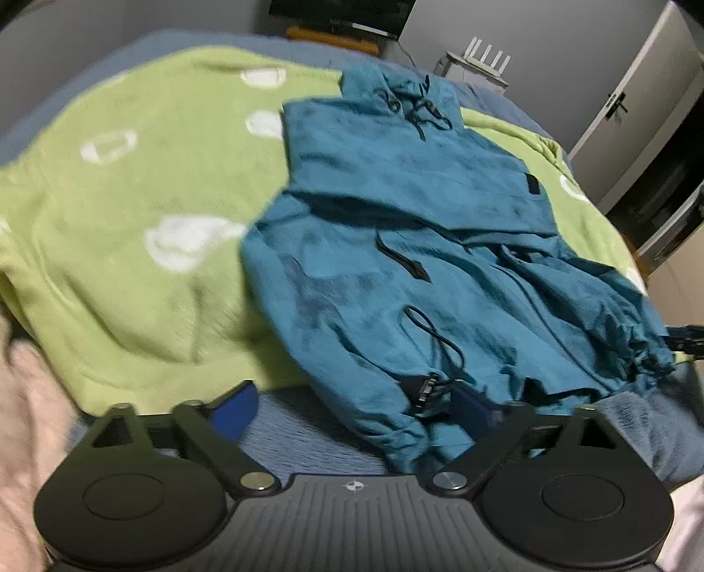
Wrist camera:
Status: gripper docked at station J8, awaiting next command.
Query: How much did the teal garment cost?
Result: Can't tell from the photo
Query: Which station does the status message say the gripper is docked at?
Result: Station J8
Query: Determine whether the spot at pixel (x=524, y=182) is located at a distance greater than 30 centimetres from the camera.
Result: yes
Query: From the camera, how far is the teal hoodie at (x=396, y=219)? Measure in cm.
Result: 46.5 centimetres
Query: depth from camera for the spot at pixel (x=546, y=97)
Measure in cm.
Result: 166.9 centimetres
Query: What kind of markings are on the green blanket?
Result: White rounded spots
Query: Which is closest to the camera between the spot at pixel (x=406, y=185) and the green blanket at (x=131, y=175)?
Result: the green blanket at (x=131, y=175)
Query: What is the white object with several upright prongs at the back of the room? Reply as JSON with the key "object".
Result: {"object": "router"}
